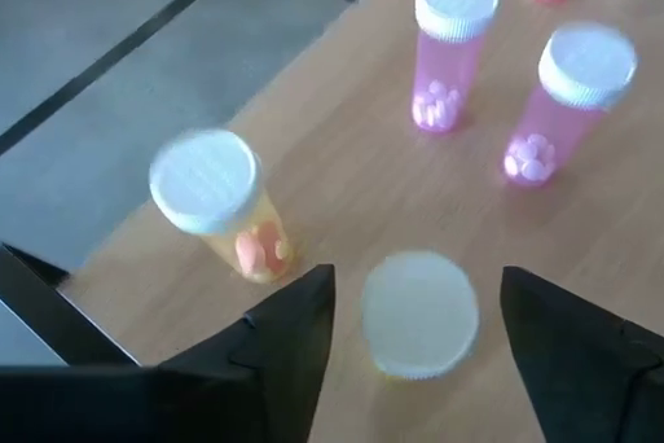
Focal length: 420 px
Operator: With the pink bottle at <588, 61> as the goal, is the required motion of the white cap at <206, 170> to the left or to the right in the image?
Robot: right
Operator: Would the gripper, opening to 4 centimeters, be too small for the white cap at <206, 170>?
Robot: no
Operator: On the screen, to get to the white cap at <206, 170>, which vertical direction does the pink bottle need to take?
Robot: down
